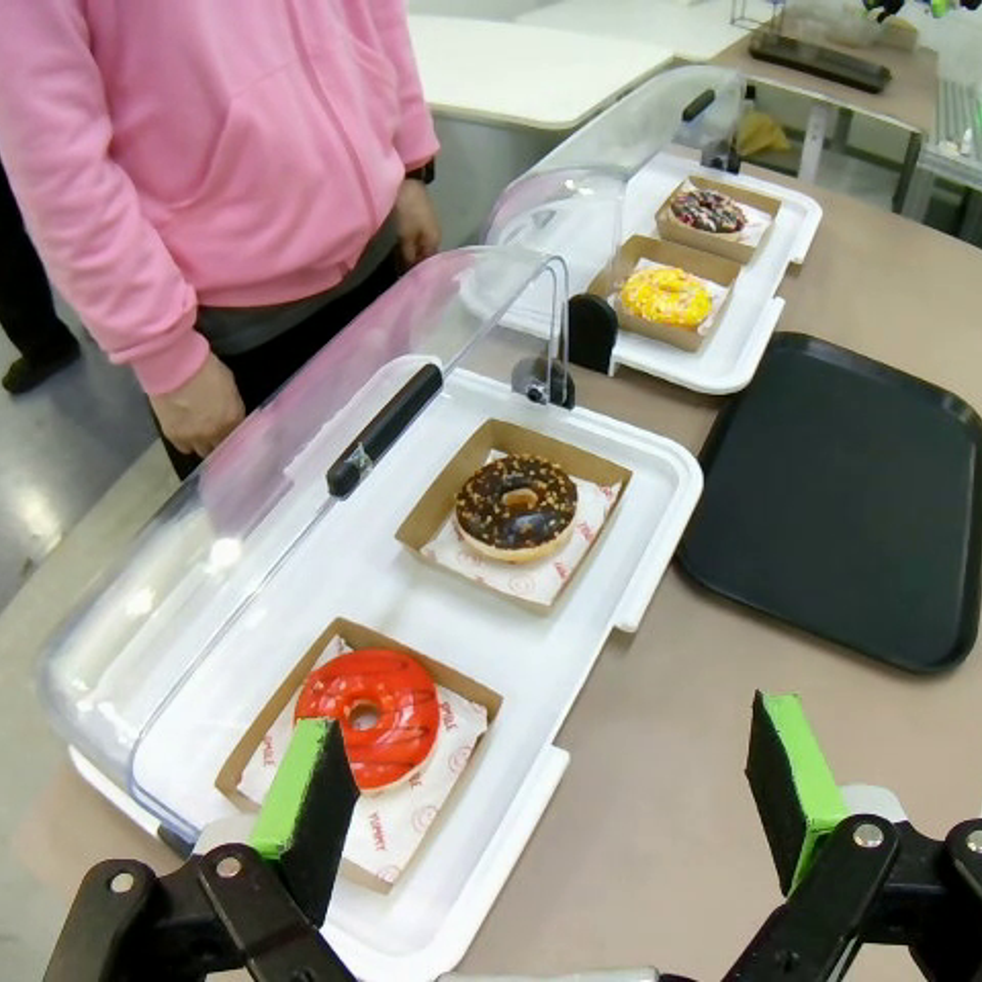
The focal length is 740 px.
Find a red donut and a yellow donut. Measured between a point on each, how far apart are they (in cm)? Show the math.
Red donut: pixel (377, 686), depth ≈ 44.9 cm
Yellow donut: pixel (663, 295), depth ≈ 72.0 cm
Difference across the image ≈ 40.3 cm
Depth difference = 72.0 - 44.9 = 27.1 cm
Distance = √(difference across the image² + depth difference²) = √(40.3² + 27.1²) = 48.6 cm
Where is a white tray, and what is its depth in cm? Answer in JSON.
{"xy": [350, 571], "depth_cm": 54.7}
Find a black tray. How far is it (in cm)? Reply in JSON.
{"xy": [837, 522], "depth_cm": 58.0}
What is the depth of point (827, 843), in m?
0.091
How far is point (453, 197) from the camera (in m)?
1.319
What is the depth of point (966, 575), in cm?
54.0
